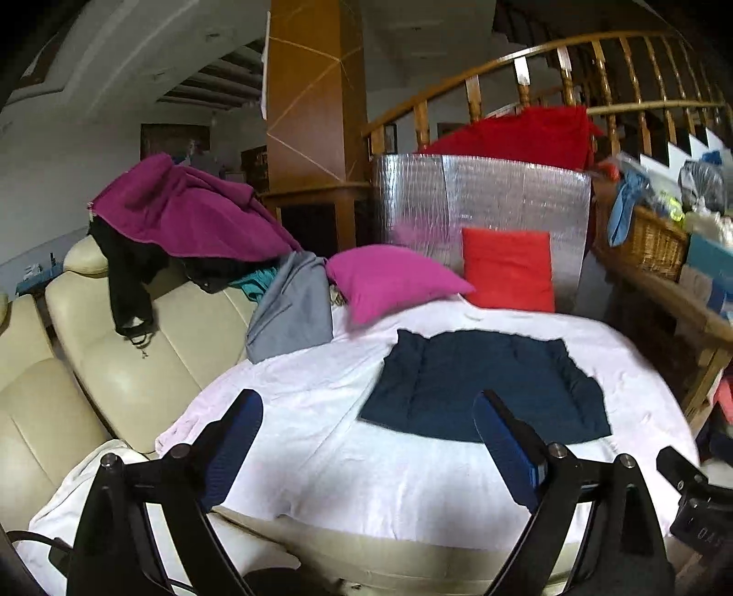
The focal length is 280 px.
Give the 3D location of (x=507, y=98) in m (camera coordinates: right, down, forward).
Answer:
(1.994, -3.044, 2.699)

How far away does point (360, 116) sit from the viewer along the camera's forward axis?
3.413 ft

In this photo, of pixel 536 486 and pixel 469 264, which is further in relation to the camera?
pixel 469 264

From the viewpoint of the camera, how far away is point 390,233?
1220mm

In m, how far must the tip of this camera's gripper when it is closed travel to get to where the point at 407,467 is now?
0.343

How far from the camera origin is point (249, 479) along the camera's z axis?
38.6 cm

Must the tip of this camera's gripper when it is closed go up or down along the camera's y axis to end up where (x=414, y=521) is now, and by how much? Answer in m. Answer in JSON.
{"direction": "down", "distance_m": 0.255}

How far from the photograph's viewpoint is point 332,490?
0.369m

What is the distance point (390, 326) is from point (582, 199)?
973 mm

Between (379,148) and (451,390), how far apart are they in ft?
3.579

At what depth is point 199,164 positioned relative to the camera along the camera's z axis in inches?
118.81

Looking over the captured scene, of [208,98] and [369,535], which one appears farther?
[208,98]

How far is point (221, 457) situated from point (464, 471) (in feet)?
1.370

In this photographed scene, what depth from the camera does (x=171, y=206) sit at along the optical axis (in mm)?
553

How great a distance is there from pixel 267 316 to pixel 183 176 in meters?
0.472

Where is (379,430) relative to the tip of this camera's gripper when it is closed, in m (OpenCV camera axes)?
(0.025, 0.170, 0.344)

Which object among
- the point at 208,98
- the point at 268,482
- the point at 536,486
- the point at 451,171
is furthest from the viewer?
the point at 208,98

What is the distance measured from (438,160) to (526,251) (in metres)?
0.515

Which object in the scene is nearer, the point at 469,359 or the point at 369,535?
the point at 369,535

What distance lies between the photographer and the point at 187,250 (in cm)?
57.9

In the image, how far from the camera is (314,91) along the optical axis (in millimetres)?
843

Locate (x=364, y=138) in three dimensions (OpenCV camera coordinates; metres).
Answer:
(-0.004, -0.810, 1.111)

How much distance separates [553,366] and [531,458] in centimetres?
57.5

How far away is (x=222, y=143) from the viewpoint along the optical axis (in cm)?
367.3

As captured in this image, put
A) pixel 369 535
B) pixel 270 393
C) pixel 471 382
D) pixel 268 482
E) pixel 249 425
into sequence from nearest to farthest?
pixel 249 425
pixel 369 535
pixel 268 482
pixel 471 382
pixel 270 393

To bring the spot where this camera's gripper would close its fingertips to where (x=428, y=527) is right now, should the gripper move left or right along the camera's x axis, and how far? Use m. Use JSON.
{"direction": "right", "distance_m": 0.087}

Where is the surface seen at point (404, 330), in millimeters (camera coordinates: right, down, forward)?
(91, 37, 664)
